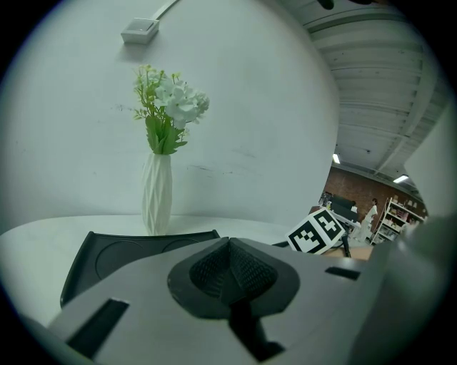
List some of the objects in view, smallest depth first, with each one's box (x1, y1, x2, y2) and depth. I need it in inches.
- white flower bouquet: [134, 65, 209, 155]; 3.9 in
- white vase: [142, 153, 172, 236]; 7.3 in

